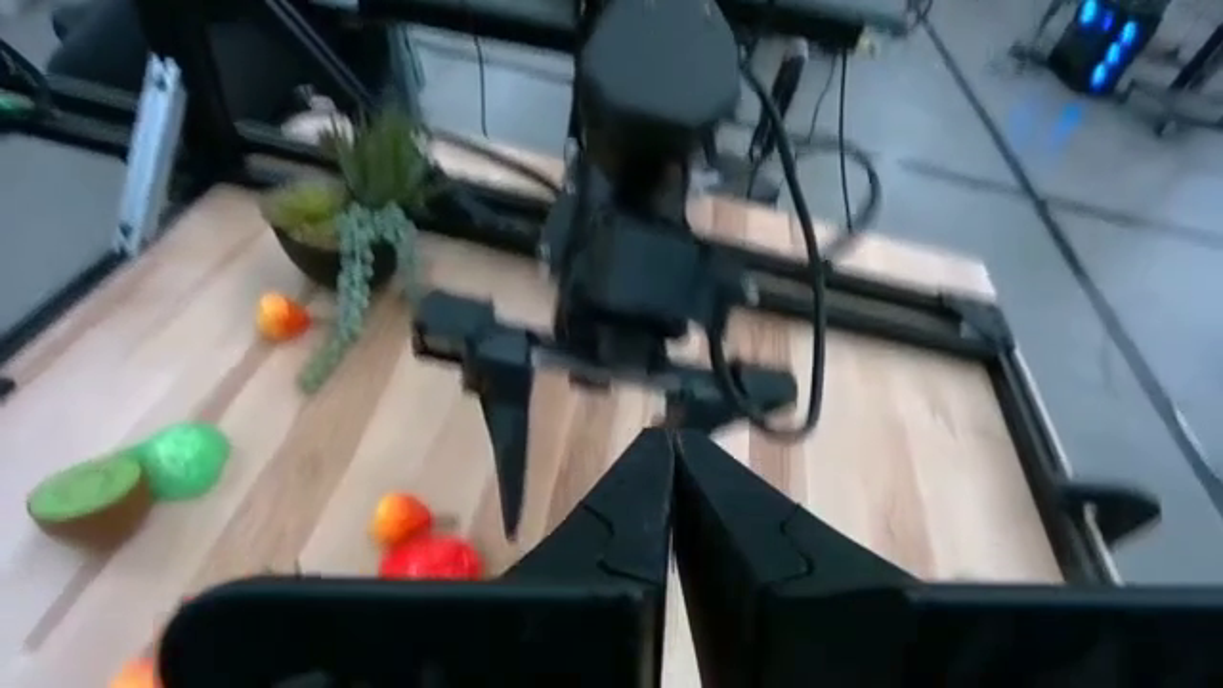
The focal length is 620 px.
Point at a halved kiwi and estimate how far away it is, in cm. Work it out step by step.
Location: (90, 503)
Opposite edges: (75, 465), (107, 547)
Size in the image = sqrt((107 - 75)^2 + (547 - 465)^2) = 88 px
Actual size: about 4.7 cm
Depth = focal length * actual size / size in the image = 620 * 4.7 / 88 = 33.1 cm
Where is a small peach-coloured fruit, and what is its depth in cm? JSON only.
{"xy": [402, 518], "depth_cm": 35.4}
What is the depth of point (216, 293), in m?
0.472
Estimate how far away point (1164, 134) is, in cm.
402.2
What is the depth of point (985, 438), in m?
0.514
